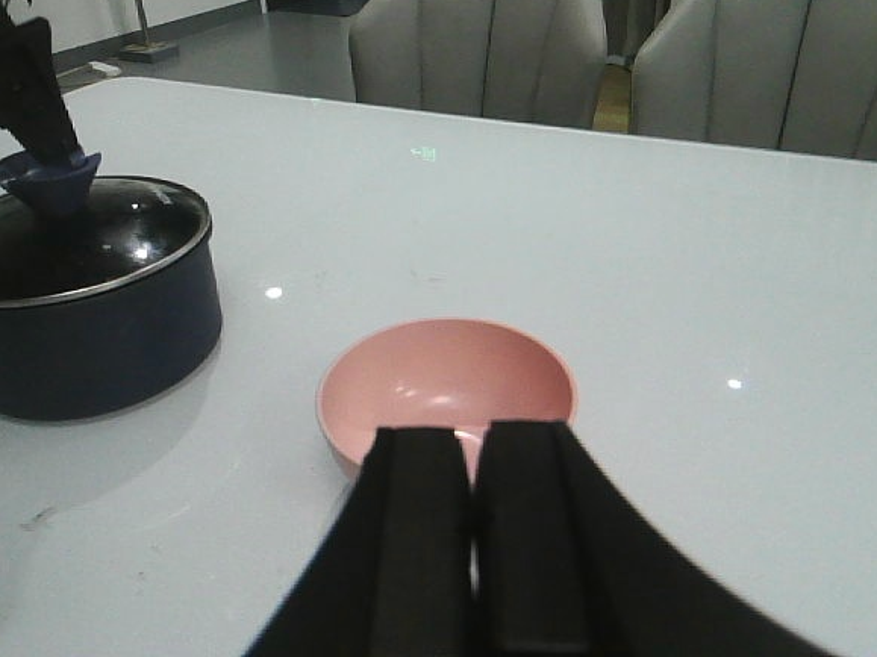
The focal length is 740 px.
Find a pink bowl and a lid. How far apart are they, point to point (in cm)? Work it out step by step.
Pink bowl: at (461, 376), depth ≈ 43.9 cm
Lid: at (137, 224), depth ≈ 47.0 cm
Offset across the image ≈ 22.3 cm
Depth offset = 47.0 − 43.9 = 3.1 cm
Straight-line distance = √(offset across the image² + depth offset²) = √(22.3² + 3.1²) = 22.5 cm
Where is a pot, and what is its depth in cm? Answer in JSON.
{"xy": [97, 305], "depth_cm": 41.5}
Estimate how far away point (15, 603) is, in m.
0.346
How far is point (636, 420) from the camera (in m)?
0.448
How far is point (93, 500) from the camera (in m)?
0.399
